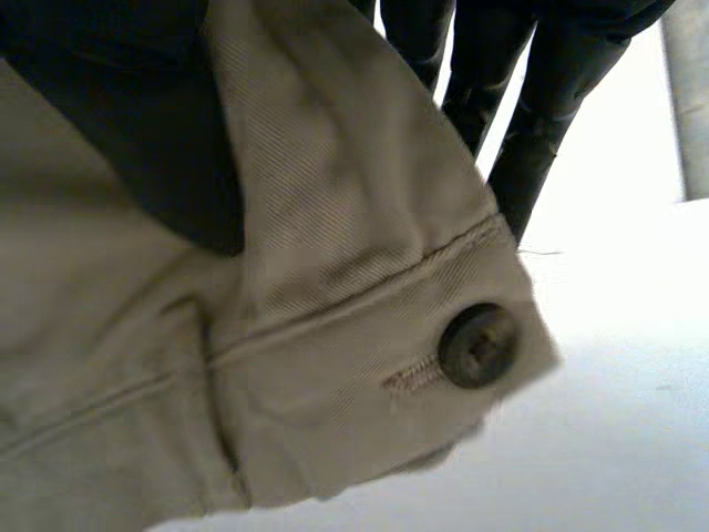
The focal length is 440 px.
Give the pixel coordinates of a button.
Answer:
[478, 344]

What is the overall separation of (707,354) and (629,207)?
1.512 ft

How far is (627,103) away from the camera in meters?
0.648

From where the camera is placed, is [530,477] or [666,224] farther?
[666,224]

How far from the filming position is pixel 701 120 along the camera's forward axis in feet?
2.131

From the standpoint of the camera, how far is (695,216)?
57.7cm

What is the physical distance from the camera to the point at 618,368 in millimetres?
283

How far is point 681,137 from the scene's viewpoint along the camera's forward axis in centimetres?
68.0

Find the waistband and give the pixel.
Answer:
(321,371)

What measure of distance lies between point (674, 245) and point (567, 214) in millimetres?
164

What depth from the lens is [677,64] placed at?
653 millimetres

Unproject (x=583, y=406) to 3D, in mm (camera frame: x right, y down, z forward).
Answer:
(140, 86, 260)

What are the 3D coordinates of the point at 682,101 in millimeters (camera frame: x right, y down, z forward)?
(510, -247, 663)

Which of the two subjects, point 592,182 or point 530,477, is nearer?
point 530,477

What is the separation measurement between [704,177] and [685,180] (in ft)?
0.083

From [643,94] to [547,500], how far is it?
2.186 feet

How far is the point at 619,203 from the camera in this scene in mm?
655

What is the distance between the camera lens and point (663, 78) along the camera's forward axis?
2.166ft

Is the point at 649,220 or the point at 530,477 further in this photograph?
the point at 649,220
